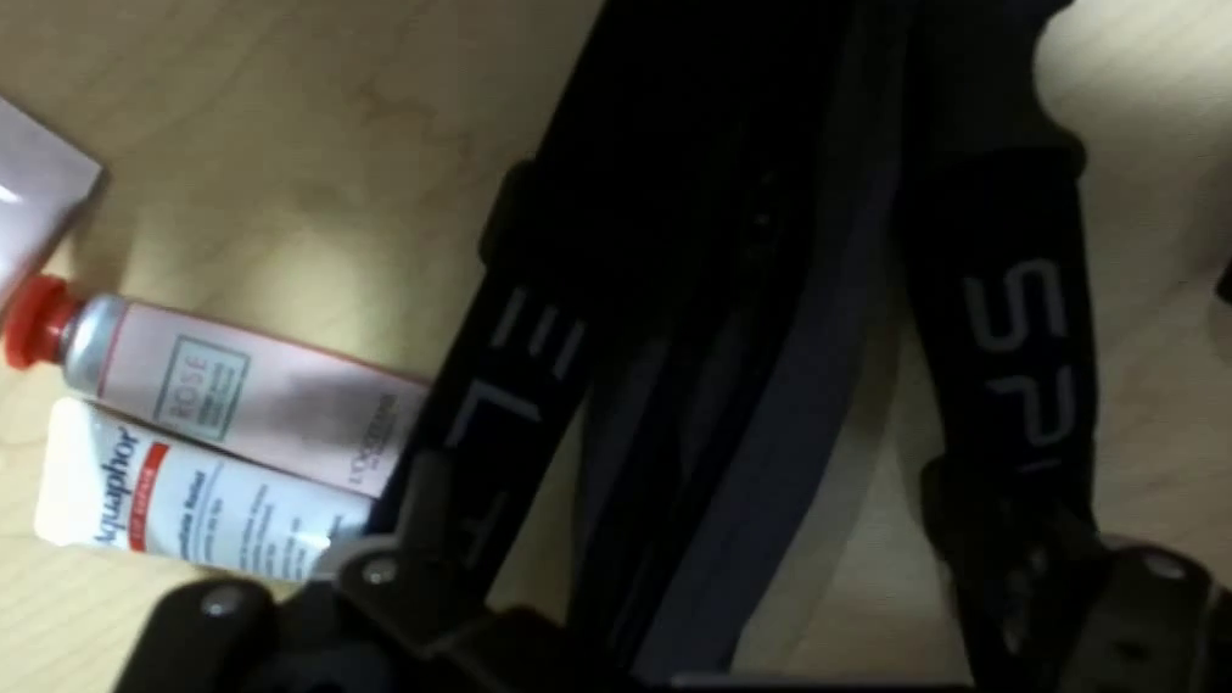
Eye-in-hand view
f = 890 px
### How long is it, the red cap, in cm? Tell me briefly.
Around 1.7 cm long.

